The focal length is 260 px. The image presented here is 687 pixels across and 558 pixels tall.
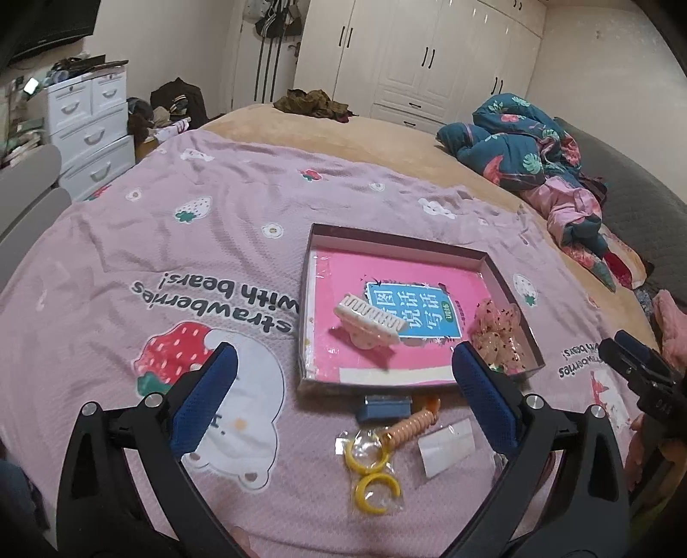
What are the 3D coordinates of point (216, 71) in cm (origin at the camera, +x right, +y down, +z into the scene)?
(-145.1, -230.7, 210.2)

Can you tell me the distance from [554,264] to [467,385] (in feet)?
2.16

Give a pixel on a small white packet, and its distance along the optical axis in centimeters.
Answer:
(446, 447), 19.0 centimeters

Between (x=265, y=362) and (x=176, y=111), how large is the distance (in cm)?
211.1

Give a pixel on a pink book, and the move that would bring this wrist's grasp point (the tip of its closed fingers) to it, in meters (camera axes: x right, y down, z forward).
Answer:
(343,274), offset (0.001, -0.033, 0.221)

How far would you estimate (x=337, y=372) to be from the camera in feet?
0.81

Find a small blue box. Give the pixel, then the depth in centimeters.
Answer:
[384,407], 20.3 centimeters

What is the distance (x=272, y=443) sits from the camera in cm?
17.9

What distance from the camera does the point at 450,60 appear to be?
5.847 feet

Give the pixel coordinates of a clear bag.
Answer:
[371, 472]

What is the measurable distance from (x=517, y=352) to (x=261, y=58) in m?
3.48

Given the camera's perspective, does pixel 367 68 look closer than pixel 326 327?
No

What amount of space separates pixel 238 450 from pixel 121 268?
27.2 centimetres

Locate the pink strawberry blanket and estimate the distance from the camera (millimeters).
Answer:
(128, 266), 264 millimeters

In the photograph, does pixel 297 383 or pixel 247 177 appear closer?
pixel 297 383

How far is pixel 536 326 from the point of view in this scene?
346 millimetres

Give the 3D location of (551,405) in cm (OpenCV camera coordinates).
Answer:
(28.3, 17.9, 24.0)

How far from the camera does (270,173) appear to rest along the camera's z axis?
0.51 meters

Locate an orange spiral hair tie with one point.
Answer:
(411,424)

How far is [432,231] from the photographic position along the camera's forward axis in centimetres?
48.2

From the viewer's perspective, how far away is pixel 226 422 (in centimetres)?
18.0

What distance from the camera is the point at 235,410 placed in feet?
0.63

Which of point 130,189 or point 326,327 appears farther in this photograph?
point 130,189
